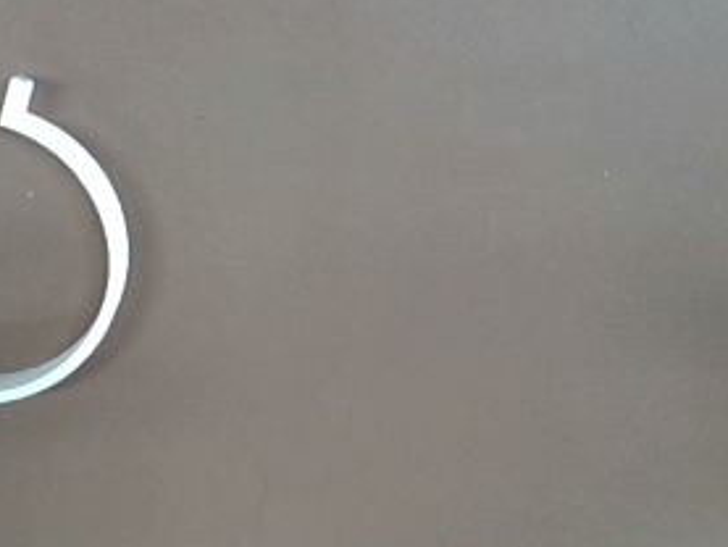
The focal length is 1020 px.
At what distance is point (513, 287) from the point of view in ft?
1.868

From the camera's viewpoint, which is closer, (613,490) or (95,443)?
(95,443)

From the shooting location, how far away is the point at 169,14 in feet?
1.680

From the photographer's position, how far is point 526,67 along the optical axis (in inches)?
21.27

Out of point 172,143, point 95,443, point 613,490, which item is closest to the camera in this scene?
point 172,143

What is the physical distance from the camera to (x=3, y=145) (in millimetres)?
518

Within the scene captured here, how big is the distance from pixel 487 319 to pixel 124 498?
22.7 centimetres

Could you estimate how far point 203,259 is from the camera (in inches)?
21.50

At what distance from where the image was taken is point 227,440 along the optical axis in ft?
1.881

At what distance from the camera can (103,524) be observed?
0.578 meters

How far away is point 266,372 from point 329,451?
0.058 metres

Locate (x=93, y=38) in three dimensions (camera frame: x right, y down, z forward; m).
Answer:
(-0.141, -0.122, 0.510)

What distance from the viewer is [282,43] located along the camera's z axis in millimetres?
522

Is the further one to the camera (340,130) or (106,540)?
(106,540)

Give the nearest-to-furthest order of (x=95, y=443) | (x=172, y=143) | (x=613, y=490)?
(x=172, y=143) → (x=95, y=443) → (x=613, y=490)

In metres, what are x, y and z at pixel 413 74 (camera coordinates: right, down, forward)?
(0.025, -0.104, 0.534)

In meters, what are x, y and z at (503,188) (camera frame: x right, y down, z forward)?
(0.073, -0.046, 0.555)

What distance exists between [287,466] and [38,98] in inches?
9.67

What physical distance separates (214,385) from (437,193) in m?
0.161

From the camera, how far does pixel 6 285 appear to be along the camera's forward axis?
537mm

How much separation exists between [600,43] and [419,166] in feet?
0.371

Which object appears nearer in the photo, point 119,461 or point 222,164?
point 222,164

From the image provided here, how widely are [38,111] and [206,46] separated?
0.313 feet
